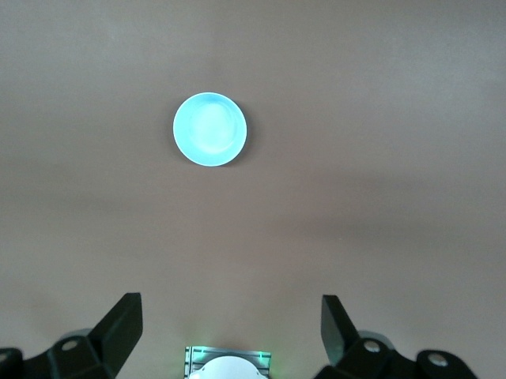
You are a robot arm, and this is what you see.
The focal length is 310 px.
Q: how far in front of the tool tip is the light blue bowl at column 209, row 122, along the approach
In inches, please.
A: 15.4 in ahead.
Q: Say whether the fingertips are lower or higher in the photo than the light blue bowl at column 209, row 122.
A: In the photo, the fingertips appear lower than the light blue bowl at column 209, row 122.
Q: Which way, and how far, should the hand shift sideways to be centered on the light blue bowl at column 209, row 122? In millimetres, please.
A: 65 mm left.
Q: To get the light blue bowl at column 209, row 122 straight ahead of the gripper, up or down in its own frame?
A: The gripper should go up.
